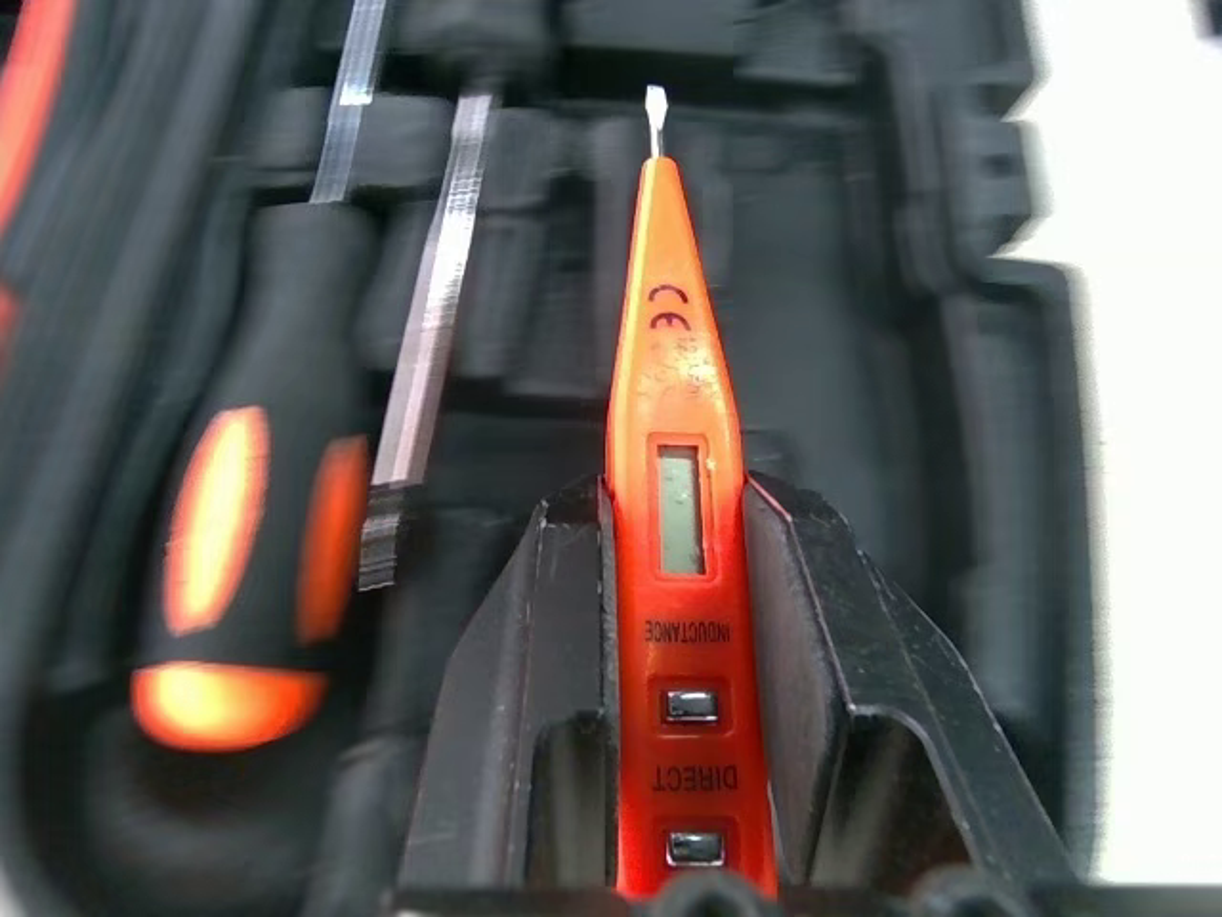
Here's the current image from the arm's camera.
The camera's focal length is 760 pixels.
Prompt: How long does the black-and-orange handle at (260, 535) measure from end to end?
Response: My estimate is 83 mm.

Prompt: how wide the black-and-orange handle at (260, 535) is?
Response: Somewhere near 26 mm.

